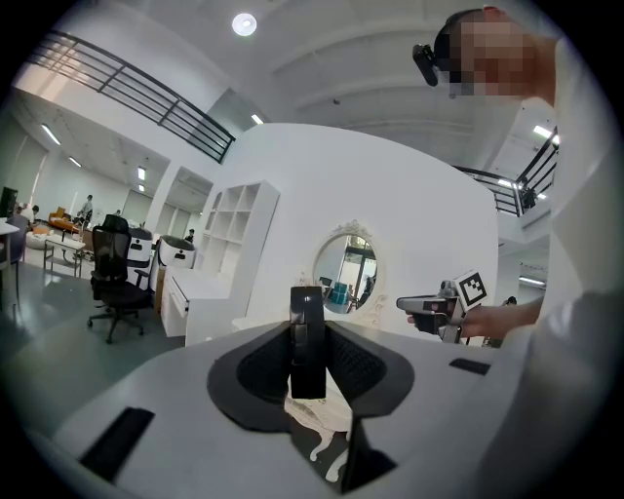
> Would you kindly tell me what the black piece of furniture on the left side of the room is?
It is an office chair on wheels.
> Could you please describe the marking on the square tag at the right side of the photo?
It has a black-and-white blocky pattern, like a printed tracking marker.
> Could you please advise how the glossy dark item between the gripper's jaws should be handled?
Please grip it gently but securely by its sides, so that its shiny surface isn't scratched and it doesn't slip.
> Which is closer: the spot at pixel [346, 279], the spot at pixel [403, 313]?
spot at pixel [403, 313]
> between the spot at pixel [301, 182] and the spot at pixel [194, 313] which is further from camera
spot at pixel [301, 182]
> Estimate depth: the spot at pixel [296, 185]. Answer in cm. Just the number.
141.2
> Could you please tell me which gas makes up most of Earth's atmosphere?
Nitrogen
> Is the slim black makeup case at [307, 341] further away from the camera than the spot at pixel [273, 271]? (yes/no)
no
